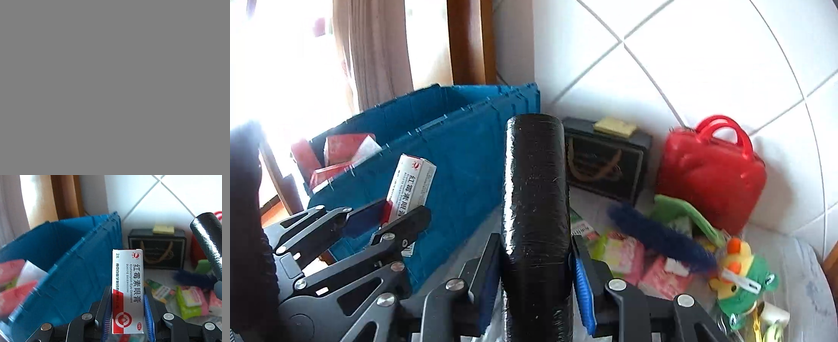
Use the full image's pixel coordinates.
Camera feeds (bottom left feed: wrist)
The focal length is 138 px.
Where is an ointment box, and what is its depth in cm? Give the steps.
Pixel: (128, 291)
Endpoints: (112, 291), (143, 291)
Apparent size = 143 - 112 = 31 px
Actual size ~ 2.5 cm
Distance = focal length * actual size / apparent size = 138 * 2.5 / 31 = 11.1 cm
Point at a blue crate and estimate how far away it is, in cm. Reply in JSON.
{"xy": [77, 267], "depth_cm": 24.4}
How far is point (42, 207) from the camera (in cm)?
65.8
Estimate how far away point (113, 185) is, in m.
0.673
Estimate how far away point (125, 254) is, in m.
0.117
